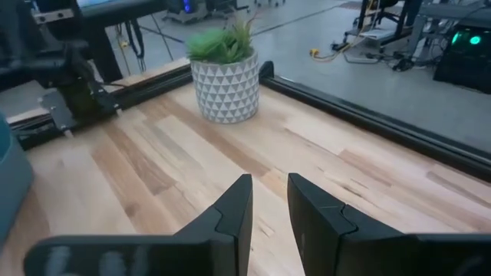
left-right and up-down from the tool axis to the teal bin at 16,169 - left by 353 mm, down by 114 mm
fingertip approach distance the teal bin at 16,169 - 231 mm
